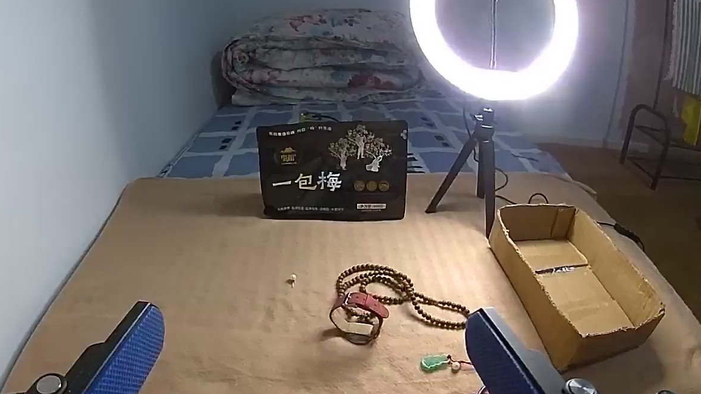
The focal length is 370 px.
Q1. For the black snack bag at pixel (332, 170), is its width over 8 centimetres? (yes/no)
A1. Yes.

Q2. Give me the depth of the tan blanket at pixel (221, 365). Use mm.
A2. 364

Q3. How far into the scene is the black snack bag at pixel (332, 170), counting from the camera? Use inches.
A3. 23.3

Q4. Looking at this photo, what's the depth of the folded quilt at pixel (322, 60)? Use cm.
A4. 120.5

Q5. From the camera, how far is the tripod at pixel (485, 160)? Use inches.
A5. 21.2

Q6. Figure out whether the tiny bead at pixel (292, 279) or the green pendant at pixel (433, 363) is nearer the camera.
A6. green pendant

